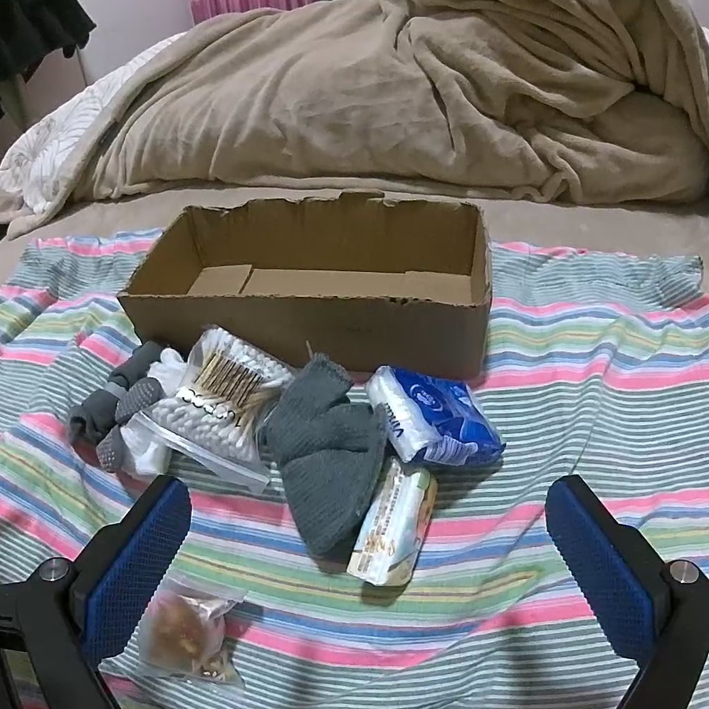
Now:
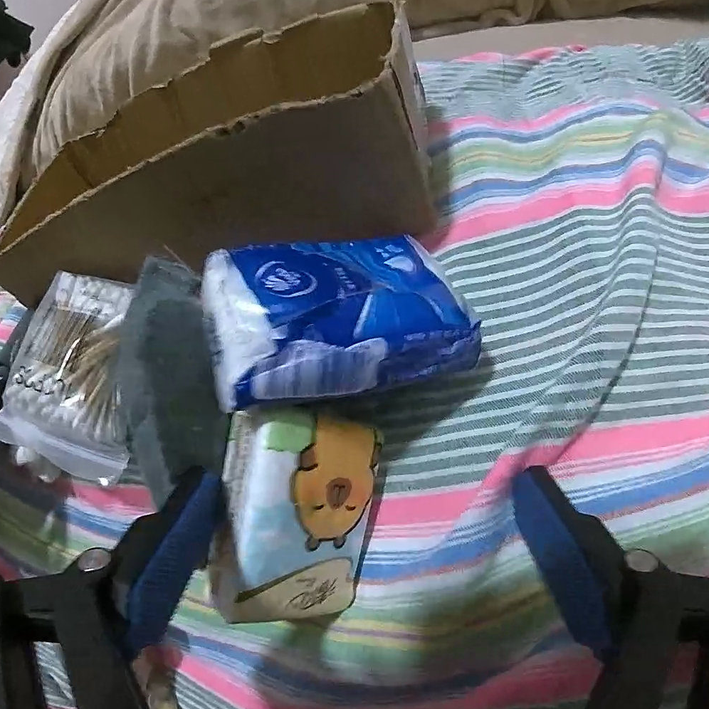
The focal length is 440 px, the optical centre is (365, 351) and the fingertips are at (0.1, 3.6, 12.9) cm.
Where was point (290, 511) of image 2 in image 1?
[415, 521]
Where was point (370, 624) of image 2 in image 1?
[426, 589]
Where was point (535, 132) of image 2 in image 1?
[541, 318]
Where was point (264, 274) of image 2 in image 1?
[414, 391]
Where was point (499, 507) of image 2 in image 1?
[509, 532]
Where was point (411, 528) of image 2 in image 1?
[450, 538]
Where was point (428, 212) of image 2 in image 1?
[478, 369]
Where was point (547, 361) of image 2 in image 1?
[530, 465]
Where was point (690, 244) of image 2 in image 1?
[619, 408]
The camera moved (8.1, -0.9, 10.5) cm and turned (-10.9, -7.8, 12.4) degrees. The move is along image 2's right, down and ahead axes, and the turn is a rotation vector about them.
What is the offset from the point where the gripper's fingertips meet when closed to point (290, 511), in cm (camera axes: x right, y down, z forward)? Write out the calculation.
Match in image 1: (415, 521)
Lens distortion: small
With the camera's turn undone = (415, 521) rotated by (10.9, 7.8, -12.4) degrees = (499, 414)
Disparity in x = 499 - 290 = 209 px
Pixels from centre = 499 - 365 = 134 px
Depth = (focal length · move right - pixels from centre · move ahead) / disparity = (440 · 8.1 - 134 · 10.5) / 209 = (3564 - 1407) / 209 = 2157 / 209 = 10.3 cm
Right of the camera ≈ -1.9 cm
Down from the camera ≈ 4.0 cm
Offset = (right, down, depth) - fingertips = (-1.9, 4.0, 10.3) - (0.1, 3.6, 12.9) = (-2.0, 0.4, -2.6) cm
Is that point where the fingertips would close? maybe
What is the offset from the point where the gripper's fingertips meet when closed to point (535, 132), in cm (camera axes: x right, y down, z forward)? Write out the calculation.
Match in image 1: (541, 318)
Lens distortion: too large to triangulate
Estimated depth ≈ 18.8 cm
Right of the camera ≈ 8.5 cm
Down from the camera ≈ -11.0 cm
Offset = (right, down, depth) - fingertips = (8.5, -11.0, 18.8) - (0.1, 3.6, 12.9) = (8.4, -14.6, 5.9) cm
Is that point where the fingertips would close? no
